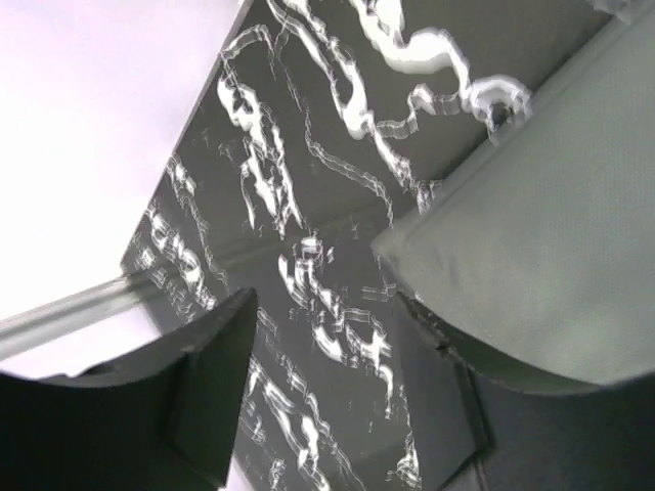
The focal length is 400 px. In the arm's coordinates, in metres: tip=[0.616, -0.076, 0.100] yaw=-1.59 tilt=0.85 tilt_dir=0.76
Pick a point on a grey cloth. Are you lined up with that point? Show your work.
Grey cloth: pixel (530, 256)
Spot straight below the gripper: (421, 251)
Error right in the picture ≈ 0.052 m
Error up in the picture ≈ 0.008 m
Picture right, in the arm's axes = (cos(yaw), sin(yaw)) = (cos(-1.59), sin(-1.59)) = (-0.019, -1.000)
Picture up, in the arm's axes = (-sin(yaw), cos(yaw)) = (1.000, -0.019)
Move = error right * picture right + error up * picture up = 0.052 * (-0.019, -1.000) + 0.008 * (1.000, -0.019) = (0.007, -0.052) m
New position = tip + move = (0.616, -0.076) + (0.007, -0.052) = (0.623, -0.128) m
Distance to move = sqrt(0.007^2 + (-0.052)^2) = 0.052 m
Lined up (within 0.02 m)? 0.052 >= 0.02, so no
